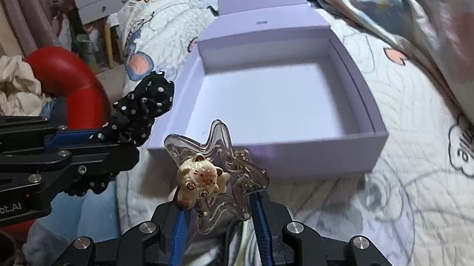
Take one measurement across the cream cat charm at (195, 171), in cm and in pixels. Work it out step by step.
Actual span ≈ 1.8 cm
Endpoints: (189, 158), (207, 196)
Span in pixels = √((207 − 189)² + (196 − 158)²) = 42 px
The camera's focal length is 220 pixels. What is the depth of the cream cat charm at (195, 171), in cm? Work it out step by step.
Distance from the camera = focal length × actual span / span in pixels = 220 × 1.8 / 42 = 9.4 cm
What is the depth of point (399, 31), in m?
0.309
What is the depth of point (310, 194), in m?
0.197
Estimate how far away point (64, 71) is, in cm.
68.6
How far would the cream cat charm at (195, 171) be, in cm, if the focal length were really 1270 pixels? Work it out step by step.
Distance from the camera = focal length × actual span / span in pixels = 1270 × 1.8 / 42 = 54.4 cm
